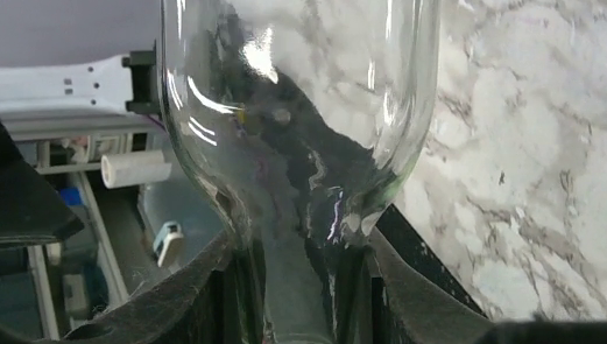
Find the depth of the point at (425, 341). (Unit: centimeters) Number only.
6.1
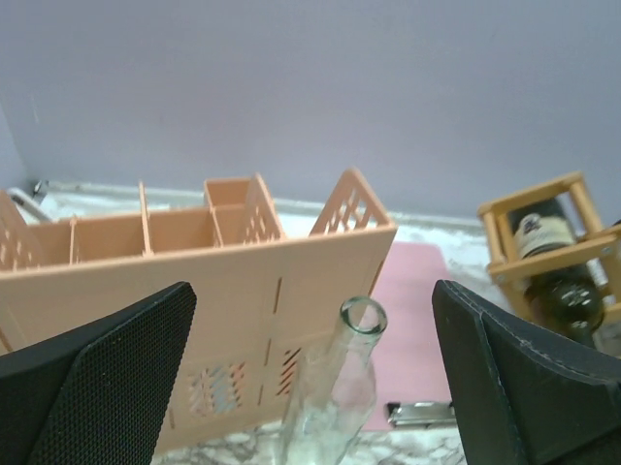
Find the depth of the point at (513, 405). (Unit: centimeters) Number only.
8.6
